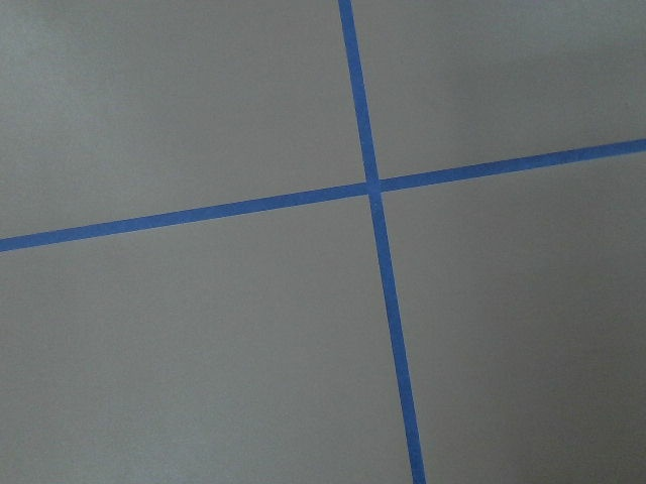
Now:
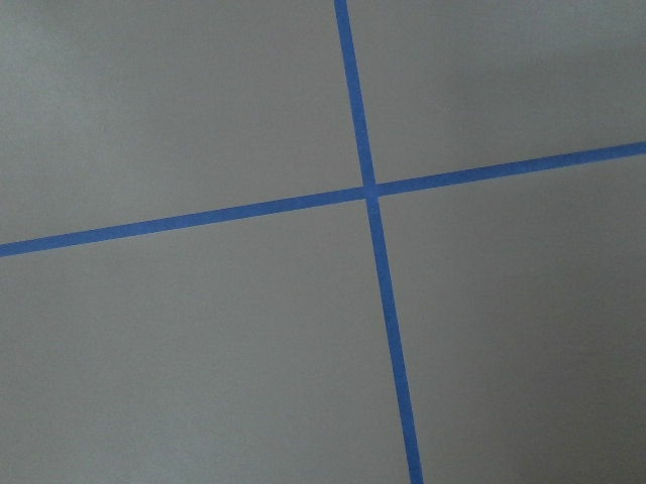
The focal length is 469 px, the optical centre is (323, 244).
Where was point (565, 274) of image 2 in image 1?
[569, 271]
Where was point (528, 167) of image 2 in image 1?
[532, 164]
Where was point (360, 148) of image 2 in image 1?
[364, 144]
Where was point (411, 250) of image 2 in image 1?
[414, 246]
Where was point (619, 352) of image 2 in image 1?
[622, 349]
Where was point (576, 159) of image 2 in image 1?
[580, 156]
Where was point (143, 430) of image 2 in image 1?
[144, 425]
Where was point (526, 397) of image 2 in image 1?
[528, 394]
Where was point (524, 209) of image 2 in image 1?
[528, 205]
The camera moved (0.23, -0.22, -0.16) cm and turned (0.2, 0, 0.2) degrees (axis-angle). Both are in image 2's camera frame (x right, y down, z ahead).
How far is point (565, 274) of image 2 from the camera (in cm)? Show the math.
Same point in image 1: (569, 271)
Lens distortion: small
Without the rotation = (569, 271) rotated by (-0.2, 0, -0.2) degrees = (569, 272)
Parallax in x = 569 - 565 = 4 px, too small to triangulate
Depth by eye: about 37.0 cm
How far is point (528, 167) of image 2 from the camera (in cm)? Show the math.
Same point in image 1: (532, 164)
Lens distortion: small
Without the rotation = (532, 164) rotated by (-0.2, 0, -0.2) degrees = (532, 165)
Parallax in x = 532 - 528 = 4 px, too small to triangulate
Depth by eye: about 37.1 cm
